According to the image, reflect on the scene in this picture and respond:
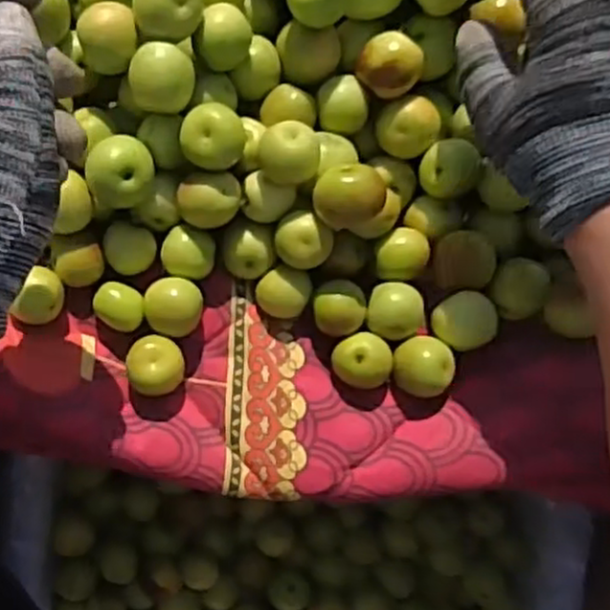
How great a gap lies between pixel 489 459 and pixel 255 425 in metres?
0.126

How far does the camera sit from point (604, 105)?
1.071ft

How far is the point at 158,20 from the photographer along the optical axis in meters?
0.359

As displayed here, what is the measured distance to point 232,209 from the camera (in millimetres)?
392

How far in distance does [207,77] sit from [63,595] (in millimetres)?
406

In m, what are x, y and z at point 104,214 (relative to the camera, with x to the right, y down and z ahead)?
(-0.112, -0.050, 0.393)

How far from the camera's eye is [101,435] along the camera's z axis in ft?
1.262

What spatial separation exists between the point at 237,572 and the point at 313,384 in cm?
24.2

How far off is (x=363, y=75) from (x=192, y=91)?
93mm

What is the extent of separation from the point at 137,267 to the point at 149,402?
0.252 ft

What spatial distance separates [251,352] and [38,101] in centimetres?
20.2

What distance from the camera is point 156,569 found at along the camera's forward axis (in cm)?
54.7

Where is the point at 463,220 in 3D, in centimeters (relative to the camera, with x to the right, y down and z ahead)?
(8.5, -4.6, 44.8)

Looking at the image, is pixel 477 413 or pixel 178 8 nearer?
pixel 178 8

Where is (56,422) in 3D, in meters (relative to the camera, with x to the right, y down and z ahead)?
(-0.136, 0.064, 0.374)

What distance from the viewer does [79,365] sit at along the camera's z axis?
1.274ft

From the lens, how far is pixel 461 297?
0.420m

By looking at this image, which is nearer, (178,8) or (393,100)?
(178,8)

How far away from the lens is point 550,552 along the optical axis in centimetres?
59.2

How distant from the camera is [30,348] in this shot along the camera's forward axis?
14.85 inches
